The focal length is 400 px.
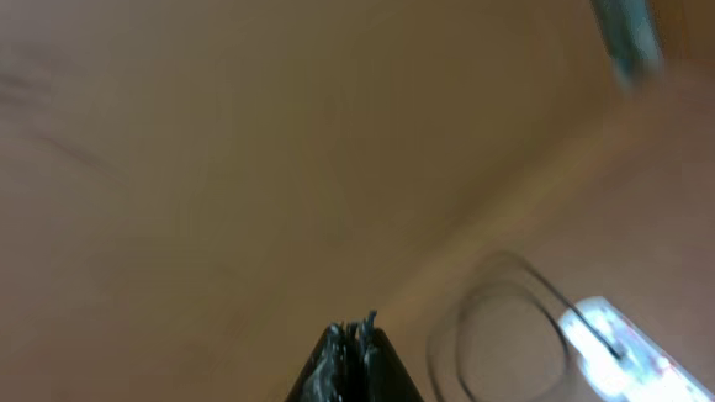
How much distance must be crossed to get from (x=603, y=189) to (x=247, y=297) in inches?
23.46

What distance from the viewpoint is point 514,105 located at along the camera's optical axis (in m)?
0.627

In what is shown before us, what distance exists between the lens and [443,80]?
0.568 meters

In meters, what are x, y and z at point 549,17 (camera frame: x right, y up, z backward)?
(0.273, 0.261, -0.562)

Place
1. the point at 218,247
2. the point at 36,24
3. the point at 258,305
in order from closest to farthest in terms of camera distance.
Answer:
the point at 36,24 < the point at 218,247 < the point at 258,305

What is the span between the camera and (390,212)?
672mm

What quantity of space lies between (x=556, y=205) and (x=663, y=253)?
0.531ft

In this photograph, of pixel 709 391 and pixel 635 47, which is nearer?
pixel 709 391

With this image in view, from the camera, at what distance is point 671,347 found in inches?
17.76

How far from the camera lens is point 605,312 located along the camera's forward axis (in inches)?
20.10

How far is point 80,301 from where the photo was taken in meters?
0.597

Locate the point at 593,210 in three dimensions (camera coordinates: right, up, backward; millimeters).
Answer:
(354, -14, -592)

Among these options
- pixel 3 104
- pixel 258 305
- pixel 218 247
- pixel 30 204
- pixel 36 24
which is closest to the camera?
pixel 36 24

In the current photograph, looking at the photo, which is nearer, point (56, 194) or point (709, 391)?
point (709, 391)

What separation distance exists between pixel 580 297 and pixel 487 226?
19.7 cm

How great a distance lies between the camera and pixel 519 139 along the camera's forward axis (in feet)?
2.190

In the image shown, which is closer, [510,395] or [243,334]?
[510,395]

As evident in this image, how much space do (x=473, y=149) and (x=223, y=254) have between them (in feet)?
1.417

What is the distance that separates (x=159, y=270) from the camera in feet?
1.991

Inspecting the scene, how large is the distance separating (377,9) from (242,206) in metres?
0.326

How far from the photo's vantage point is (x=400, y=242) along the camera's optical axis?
71.5 centimetres

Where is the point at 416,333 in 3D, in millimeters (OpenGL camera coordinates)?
(101, -227, -684)

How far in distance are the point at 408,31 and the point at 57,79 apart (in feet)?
1.354
